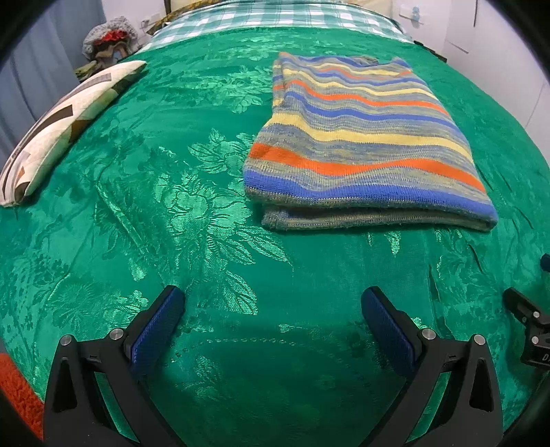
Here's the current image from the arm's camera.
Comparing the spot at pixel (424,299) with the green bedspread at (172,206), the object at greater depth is the green bedspread at (172,206).
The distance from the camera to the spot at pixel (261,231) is 112 millimeters.
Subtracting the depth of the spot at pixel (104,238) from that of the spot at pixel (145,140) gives 46 millimeters.
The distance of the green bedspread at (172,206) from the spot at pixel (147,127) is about 117 millimeters.
